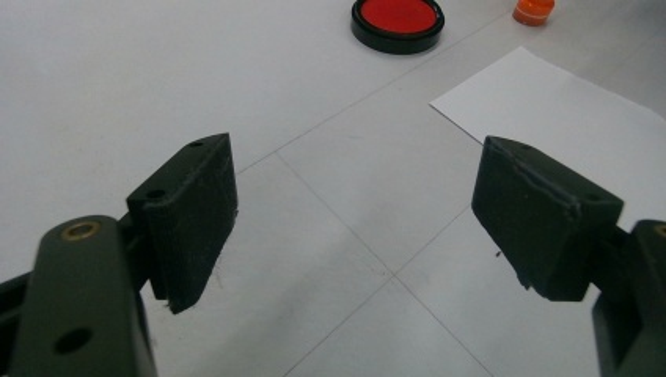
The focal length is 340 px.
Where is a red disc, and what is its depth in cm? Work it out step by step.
Location: (398, 16)
Edge pixels: (363, 16), (435, 16)
Span in the image = 435 − 363 = 72 px
Real span ≈ 5.4 cm
Distance = focal length × real span / span in the image = 340 × 5.4 / 72 = 25.5 cm
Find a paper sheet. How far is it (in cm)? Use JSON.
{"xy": [523, 102], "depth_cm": 22.1}
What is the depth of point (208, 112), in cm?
20.5
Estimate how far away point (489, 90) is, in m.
0.226
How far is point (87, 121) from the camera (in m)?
0.197
